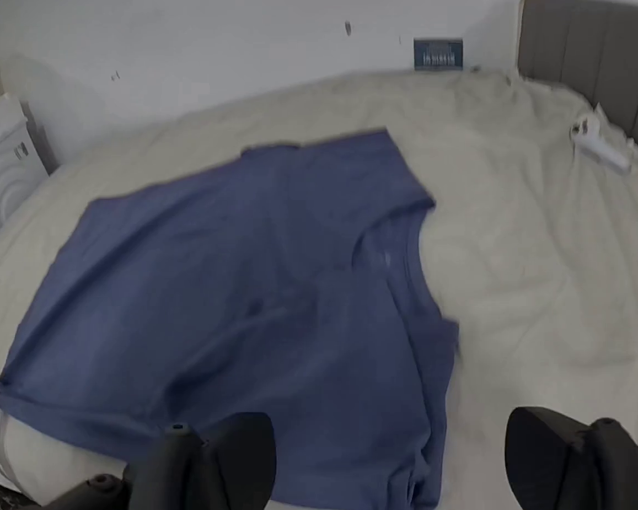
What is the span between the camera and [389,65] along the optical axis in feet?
3.164

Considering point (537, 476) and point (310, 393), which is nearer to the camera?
point (537, 476)

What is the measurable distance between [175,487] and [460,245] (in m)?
0.300

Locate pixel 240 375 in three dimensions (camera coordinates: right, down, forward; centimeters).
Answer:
(-6.9, 9.8, 24.8)

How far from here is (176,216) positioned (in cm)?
44.6

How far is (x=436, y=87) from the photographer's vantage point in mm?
666

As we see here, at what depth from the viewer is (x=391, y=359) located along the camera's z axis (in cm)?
22.3

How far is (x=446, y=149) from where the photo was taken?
417 millimetres

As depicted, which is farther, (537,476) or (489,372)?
(489,372)

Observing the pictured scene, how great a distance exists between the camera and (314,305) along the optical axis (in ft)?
0.916

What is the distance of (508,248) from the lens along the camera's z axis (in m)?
0.266

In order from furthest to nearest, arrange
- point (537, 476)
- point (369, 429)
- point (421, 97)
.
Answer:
point (421, 97), point (369, 429), point (537, 476)

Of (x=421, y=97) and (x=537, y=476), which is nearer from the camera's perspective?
(x=537, y=476)

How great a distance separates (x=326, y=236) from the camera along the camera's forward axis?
13.33 inches

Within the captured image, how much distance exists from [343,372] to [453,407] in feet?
0.281

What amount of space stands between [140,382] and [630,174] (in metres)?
0.674

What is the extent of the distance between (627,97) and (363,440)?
26.74 inches

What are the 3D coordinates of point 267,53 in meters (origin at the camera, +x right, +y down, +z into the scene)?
(-0.219, -0.710, 0.982)

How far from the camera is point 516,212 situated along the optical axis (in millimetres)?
296

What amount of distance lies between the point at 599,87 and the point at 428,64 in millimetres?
655

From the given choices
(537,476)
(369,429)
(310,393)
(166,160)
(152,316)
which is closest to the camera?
(537,476)

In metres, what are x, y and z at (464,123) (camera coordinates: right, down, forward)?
(0.237, -0.231, 0.468)

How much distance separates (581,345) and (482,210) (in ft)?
0.606
